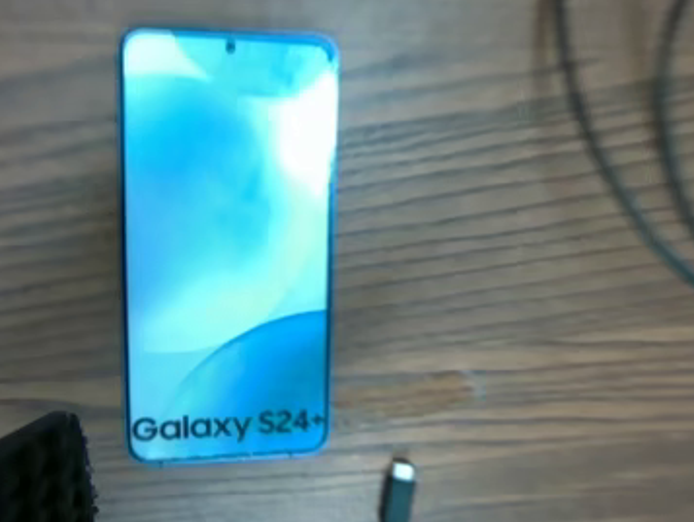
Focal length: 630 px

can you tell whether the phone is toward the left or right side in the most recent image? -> left
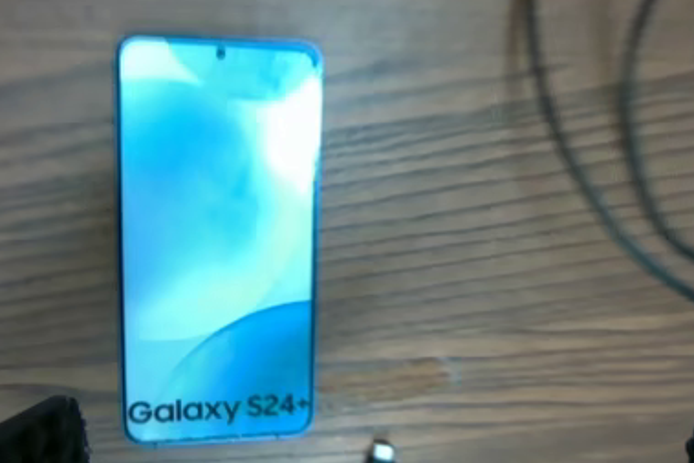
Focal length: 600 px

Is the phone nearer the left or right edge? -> left
